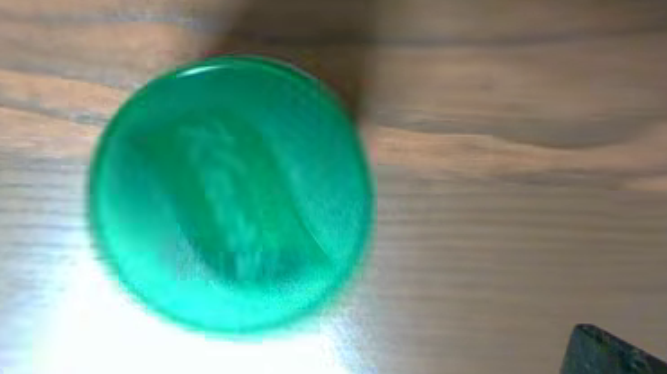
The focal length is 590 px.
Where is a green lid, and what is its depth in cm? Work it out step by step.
Location: (229, 166)
Endpoints: (98, 241), (362, 152)
Apparent size = √((362 − 98)² + (241 − 152)²) = 279 px
Real size ≈ 6.3 cm
Distance from the camera = focal length × real size ÷ apparent size = 590 × 6.3 ÷ 279 = 13.3 cm
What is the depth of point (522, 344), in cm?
21.7
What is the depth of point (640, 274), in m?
0.209
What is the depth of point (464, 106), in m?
0.204
